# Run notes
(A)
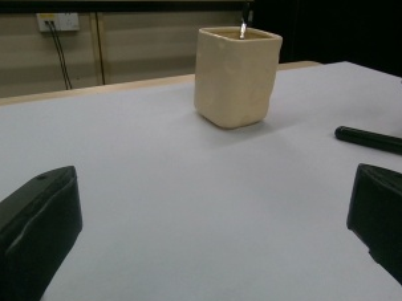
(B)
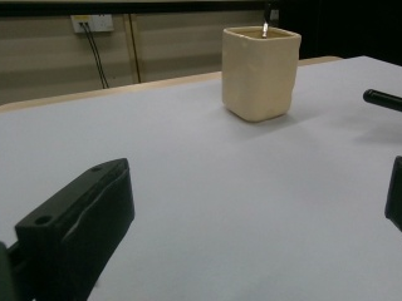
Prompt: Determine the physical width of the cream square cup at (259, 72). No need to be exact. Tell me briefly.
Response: The physical width of the cream square cup at (259, 72) comes out to 10 cm.

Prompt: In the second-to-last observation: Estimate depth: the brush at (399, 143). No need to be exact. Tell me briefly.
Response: The distance from the camera to the brush at (399, 143) is 33 cm.

